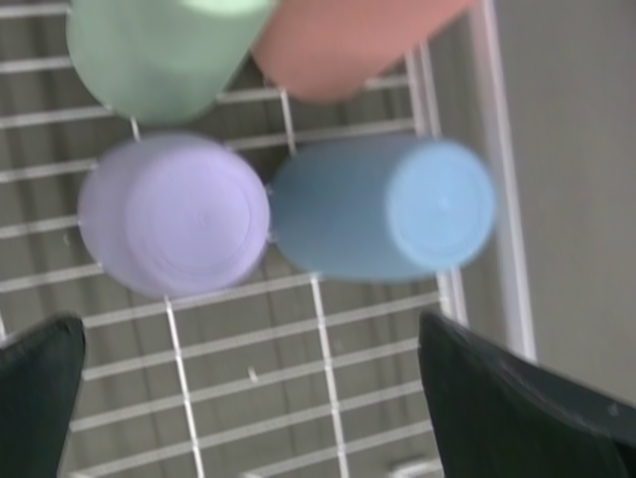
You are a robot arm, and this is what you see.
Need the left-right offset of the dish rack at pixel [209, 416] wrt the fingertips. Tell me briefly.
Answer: Should be 2.4 centimeters left.
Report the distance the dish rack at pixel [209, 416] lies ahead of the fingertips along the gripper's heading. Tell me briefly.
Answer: About 7.5 centimeters.
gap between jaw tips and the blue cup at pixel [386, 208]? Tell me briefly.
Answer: 9.9 centimeters away.
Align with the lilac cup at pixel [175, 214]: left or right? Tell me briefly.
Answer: Left, as far as I can tell.
